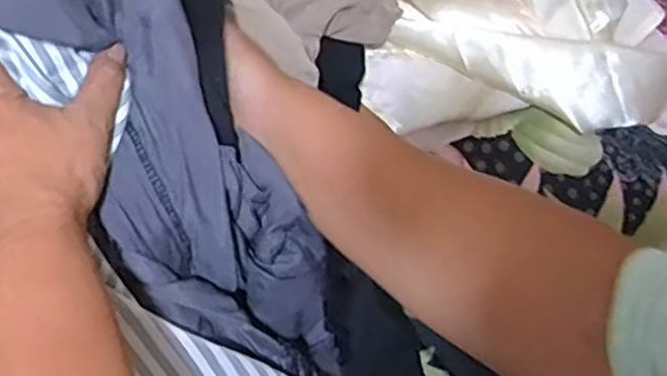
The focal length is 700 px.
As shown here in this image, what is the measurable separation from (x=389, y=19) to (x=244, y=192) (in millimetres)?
306

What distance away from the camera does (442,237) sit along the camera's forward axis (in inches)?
14.35

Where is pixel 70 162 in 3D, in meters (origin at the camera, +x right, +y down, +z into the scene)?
(-0.131, -0.014, 0.347)

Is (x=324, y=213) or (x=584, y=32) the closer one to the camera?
(x=324, y=213)

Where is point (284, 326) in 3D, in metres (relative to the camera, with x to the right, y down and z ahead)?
(-0.032, 0.090, 0.476)

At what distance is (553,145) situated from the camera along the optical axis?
2.231 feet

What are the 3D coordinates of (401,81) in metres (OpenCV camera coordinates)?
(0.067, -0.107, 0.682)

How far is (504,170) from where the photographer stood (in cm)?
67.3

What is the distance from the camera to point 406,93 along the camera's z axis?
0.68 metres

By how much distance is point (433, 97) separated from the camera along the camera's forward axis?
67.6 centimetres

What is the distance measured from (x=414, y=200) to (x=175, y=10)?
175 millimetres

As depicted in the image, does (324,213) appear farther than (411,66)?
No

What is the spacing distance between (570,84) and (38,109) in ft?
1.57

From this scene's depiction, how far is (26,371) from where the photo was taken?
281mm

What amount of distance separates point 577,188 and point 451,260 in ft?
1.17

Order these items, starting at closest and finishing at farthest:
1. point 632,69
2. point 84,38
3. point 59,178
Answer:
point 59,178 < point 84,38 < point 632,69

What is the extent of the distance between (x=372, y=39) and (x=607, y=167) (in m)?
0.26

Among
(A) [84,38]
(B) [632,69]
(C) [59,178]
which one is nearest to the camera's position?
(C) [59,178]

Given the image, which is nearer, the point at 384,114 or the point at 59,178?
the point at 59,178

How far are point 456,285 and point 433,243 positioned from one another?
23 mm

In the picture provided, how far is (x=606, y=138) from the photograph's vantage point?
683mm

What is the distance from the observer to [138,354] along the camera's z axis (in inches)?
15.07

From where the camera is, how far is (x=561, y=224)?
0.36 m
